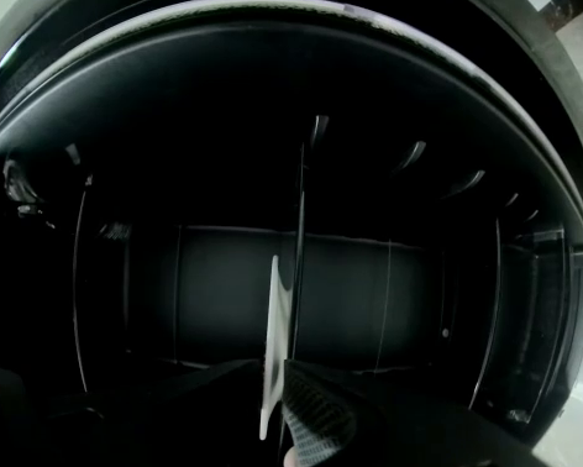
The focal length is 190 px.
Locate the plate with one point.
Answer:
(271, 334)

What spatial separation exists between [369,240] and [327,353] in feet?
0.809

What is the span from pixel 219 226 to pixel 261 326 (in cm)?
21.2

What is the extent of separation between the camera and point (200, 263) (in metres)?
0.328

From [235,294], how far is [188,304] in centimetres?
9.9

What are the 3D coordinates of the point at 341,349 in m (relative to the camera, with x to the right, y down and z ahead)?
(0.106, 0.228, 0.325)

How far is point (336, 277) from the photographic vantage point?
35.0 cm

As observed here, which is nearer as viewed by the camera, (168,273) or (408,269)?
(168,273)

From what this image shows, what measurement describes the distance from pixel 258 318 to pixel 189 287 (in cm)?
15.0

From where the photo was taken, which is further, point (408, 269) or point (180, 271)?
point (408, 269)

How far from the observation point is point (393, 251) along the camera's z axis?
37.7 cm

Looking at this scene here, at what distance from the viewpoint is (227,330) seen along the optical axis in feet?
1.018

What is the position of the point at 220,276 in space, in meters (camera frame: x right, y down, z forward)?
(-0.135, 0.079, 0.329)

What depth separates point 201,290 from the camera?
0.318 m

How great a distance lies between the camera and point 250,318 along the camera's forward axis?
1.051 ft

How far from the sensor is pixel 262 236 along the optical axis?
0.351 metres

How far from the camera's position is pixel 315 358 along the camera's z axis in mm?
313
